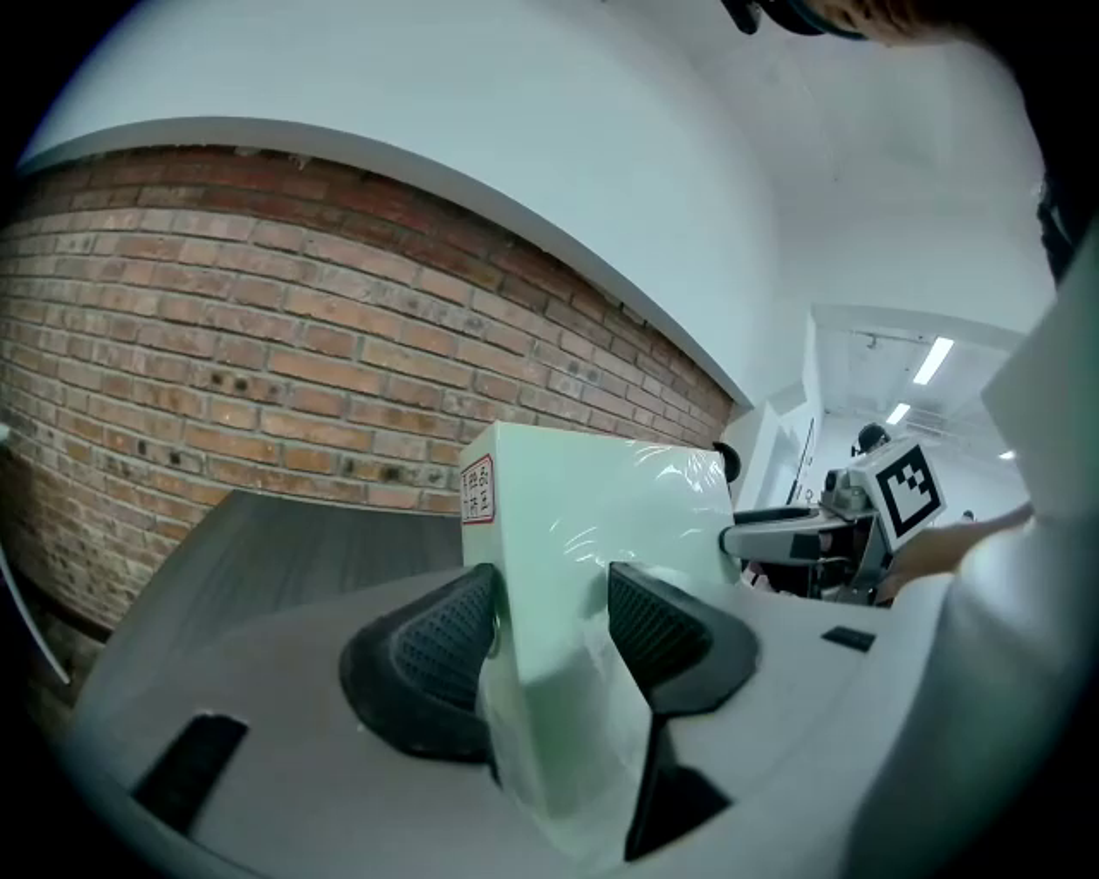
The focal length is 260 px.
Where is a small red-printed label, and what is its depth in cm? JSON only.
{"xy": [478, 481], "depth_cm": 10.7}
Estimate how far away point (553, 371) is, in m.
0.664
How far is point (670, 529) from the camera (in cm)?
12.6
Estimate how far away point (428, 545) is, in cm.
46.6
